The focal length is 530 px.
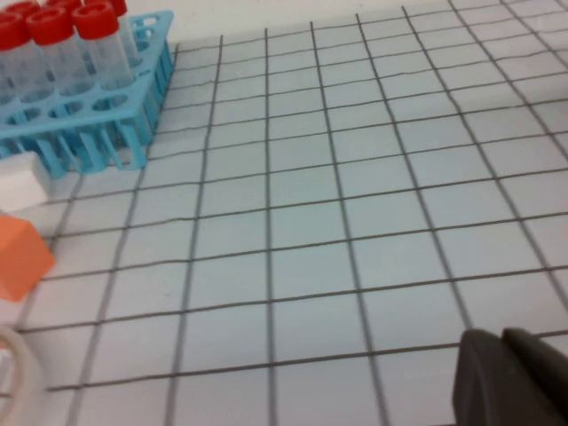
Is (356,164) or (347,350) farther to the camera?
(356,164)

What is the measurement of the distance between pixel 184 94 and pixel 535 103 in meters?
0.28

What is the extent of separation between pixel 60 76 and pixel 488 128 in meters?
0.30

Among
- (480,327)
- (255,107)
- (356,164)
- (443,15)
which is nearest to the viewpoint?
(480,327)

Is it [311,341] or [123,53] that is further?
[123,53]

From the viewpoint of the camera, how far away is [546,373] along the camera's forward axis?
92 mm

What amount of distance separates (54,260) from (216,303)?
11.2 cm

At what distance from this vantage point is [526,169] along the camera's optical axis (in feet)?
1.09

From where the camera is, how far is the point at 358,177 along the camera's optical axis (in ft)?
1.15

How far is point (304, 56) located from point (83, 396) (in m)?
0.35

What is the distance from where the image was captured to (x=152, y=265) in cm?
31.7

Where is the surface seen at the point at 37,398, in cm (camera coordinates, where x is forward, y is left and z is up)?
(25.7, 11.4, -8.5)

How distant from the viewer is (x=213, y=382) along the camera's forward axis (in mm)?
253

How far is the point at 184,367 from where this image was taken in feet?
0.86

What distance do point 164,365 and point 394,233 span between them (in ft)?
0.48

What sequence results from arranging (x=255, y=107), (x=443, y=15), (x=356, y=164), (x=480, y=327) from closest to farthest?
(x=480, y=327)
(x=356, y=164)
(x=255, y=107)
(x=443, y=15)

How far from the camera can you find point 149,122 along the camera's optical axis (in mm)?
422

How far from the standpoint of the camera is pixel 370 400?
0.23 metres

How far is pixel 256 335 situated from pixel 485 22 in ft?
1.26

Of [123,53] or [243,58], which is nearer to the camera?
[123,53]

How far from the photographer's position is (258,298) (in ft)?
0.94

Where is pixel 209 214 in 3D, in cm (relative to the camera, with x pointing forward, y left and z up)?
(34.5, 4.4, 0.4)

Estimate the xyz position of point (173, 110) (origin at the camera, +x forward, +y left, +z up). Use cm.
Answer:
(45.3, 8.8, 9.3)
